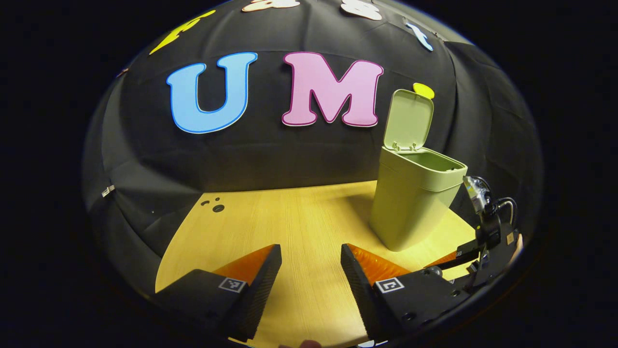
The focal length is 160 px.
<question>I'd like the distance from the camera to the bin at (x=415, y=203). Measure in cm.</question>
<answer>Approximately 26.6 centimeters.</answer>
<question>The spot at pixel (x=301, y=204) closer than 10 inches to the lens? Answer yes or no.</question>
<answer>no</answer>
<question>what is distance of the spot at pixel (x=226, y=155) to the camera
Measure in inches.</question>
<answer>About 18.9 inches from the camera.</answer>
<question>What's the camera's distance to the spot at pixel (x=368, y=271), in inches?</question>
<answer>3.5 inches or so.</answer>
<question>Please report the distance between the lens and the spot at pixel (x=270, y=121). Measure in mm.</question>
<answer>Close to 426 millimeters.</answer>
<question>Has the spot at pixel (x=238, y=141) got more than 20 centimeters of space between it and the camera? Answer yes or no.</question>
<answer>yes</answer>
